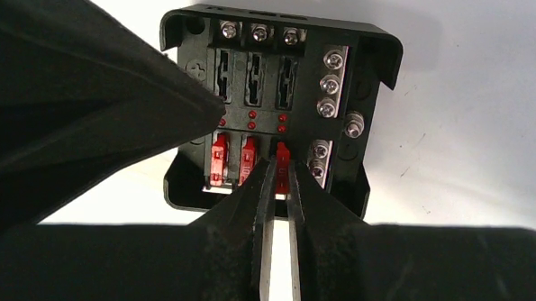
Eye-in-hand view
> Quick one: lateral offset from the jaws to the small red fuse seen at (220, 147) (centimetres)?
Looks like 2.3 cm to the left.
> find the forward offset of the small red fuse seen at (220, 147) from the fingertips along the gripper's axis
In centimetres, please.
Roughly 0.7 cm.
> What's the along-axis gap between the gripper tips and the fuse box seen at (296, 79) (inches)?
Close to 0.9 in.
